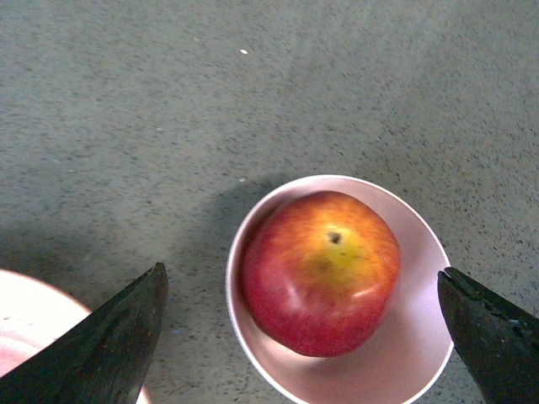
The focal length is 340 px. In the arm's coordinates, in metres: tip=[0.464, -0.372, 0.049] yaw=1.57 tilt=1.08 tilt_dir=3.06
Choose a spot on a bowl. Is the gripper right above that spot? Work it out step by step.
Bowl: at (401, 361)
Spot straight below the gripper: (268, 318)
Offset right in the picture ≈ 0.068 m
Offset up in the picture ≈ -0.014 m
Picture right, in the arm's axes = (cos(yaw), sin(yaw)) = (cos(1.57), sin(1.57)) = (0.001, 1.000)
Picture up, in the arm's axes = (-sin(yaw), cos(yaw)) = (-1.000, 0.001)
Move = offset right * picture right + offset up * picture up = 0.068 * (0.001, 1.000) + (-0.014) * (-1.000, 0.001) = (0.014, 0.068) m
Target = tip + move = (0.464, -0.372) + (0.014, 0.068) = (0.478, -0.304) m
Distance to move = sqrt(0.014^2 + 0.068^2) = 0.069 m
Lined up (within 0.02 m)? 0.069 >= 0.02, so no
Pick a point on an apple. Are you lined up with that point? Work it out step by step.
Apple: at (321, 264)
Spot straight below the gripper: (268, 318)
Offset right in the picture ≈ 0.019 m
Offset up in the picture ≈ 0.019 m
Picture right, in the arm's axes = (cos(yaw), sin(yaw)) = (cos(1.57), sin(1.57)) = (0.001, 1.000)
Picture up, in the arm's axes = (-sin(yaw), cos(yaw)) = (-1.000, 0.001)
Move = offset right * picture right + offset up * picture up = 0.019 * (0.001, 1.000) + 0.019 * (-1.000, 0.001) = (-0.019, 0.019) m
Target = tip + move = (0.464, -0.372) + (-0.019, 0.019) = (0.445, -0.353) m
Distance to move = sqrt((-0.019)^2 + 0.019^2) = 0.027 m
Lined up (within 0.02 m)? 0.027 >= 0.02, so no
